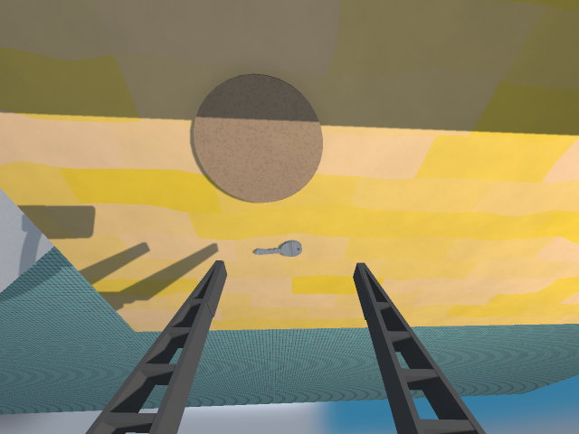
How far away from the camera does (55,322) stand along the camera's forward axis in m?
1.559

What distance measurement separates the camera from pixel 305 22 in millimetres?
114

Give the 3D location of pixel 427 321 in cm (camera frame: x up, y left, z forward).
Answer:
(-17.5, -23.1, 34.9)

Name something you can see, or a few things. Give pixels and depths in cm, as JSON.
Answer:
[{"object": "key", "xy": [285, 249], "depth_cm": 22.1}, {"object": "coaster", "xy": [258, 138], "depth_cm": 14.8}]

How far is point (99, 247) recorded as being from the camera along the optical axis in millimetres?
214

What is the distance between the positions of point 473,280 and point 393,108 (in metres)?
0.273

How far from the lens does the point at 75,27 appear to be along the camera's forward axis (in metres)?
0.112

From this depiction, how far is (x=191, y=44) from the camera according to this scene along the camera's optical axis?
118 millimetres

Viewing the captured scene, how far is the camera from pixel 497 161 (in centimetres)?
17.0

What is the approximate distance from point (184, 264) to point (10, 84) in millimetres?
180

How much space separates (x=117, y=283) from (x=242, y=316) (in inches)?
6.56

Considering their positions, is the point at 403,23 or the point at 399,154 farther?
the point at 399,154

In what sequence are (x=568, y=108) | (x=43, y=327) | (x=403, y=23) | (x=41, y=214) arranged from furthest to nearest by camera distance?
1. (x=43, y=327)
2. (x=41, y=214)
3. (x=568, y=108)
4. (x=403, y=23)

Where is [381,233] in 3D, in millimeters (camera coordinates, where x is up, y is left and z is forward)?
(-17, -96, 217)

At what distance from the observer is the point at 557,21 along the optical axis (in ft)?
0.386

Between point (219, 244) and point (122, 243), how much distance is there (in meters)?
0.097

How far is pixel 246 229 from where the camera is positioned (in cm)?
20.6

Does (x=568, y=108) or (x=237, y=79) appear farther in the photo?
(x=568, y=108)
